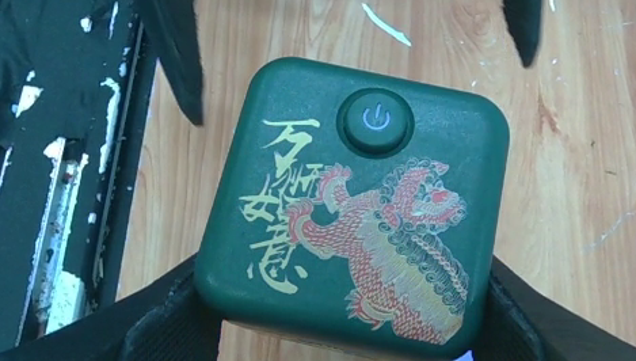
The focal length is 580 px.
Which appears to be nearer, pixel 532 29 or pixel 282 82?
pixel 282 82

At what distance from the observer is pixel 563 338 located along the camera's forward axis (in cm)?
8.4

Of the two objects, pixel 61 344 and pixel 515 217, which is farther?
pixel 515 217

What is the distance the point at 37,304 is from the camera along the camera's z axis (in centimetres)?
24.3

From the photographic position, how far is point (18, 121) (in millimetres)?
262

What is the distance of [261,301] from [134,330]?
23mm

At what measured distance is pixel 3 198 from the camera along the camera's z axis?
252mm

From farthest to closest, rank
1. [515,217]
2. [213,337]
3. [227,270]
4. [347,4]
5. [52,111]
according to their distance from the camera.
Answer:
1. [347,4]
2. [515,217]
3. [52,111]
4. [213,337]
5. [227,270]

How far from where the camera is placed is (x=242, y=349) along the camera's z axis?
248mm

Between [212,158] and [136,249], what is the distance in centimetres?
5.2

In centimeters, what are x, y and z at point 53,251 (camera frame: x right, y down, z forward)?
(-10.8, 2.9, 24.9)

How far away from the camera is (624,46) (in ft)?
1.09

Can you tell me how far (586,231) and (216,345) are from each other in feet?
0.74

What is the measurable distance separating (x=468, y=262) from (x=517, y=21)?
78 millimetres

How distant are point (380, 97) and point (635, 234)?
0.794ft

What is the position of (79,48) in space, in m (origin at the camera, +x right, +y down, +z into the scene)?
(-0.108, -0.061, 0.277)

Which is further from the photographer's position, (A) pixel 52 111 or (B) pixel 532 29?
(A) pixel 52 111

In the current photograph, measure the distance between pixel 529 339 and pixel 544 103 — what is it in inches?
9.94

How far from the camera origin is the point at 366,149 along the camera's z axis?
115mm

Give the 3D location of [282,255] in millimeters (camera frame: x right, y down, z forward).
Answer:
(-6, 14, 110)

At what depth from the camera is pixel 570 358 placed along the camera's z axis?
75 mm

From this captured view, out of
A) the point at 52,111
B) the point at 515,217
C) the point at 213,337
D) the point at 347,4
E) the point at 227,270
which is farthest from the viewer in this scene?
the point at 347,4

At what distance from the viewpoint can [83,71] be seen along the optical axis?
0.27 metres
